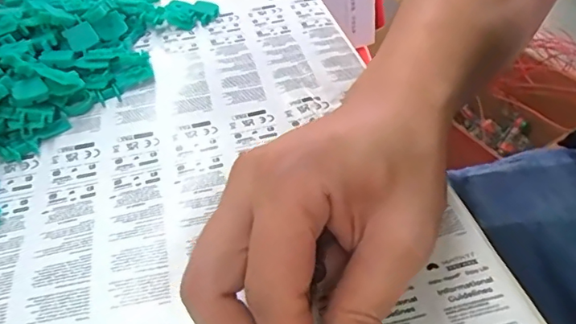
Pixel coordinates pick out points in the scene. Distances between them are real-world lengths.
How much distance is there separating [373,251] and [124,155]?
173 mm

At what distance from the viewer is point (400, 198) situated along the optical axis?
190mm

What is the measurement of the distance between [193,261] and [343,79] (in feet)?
0.61

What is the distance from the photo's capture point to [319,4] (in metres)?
0.41

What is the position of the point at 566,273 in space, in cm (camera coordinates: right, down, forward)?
(17.1, 6.8, 32.9)

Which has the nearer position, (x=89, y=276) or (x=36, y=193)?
(x=89, y=276)

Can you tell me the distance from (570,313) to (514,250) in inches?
1.83

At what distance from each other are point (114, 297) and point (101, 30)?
208 mm

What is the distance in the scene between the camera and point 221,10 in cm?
41.4

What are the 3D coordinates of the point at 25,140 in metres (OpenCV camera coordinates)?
(-0.155, -0.013, 0.306)

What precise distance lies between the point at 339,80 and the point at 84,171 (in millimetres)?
166

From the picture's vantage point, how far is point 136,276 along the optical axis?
242mm

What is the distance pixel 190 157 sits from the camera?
296 millimetres

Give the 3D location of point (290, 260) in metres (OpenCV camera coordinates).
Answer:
(0.001, 0.032, 0.174)

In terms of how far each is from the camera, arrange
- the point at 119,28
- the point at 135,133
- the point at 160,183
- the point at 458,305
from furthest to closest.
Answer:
the point at 119,28 > the point at 135,133 > the point at 160,183 > the point at 458,305

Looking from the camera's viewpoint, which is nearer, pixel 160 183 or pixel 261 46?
pixel 160 183

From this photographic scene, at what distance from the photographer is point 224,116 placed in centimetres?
32.3

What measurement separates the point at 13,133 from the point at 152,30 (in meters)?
0.14

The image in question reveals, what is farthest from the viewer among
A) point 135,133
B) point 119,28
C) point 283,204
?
point 119,28

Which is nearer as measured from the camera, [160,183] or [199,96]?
[160,183]

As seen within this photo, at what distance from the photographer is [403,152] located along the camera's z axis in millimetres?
198

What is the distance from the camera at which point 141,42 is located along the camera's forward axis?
0.39 meters

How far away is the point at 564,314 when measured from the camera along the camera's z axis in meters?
0.32
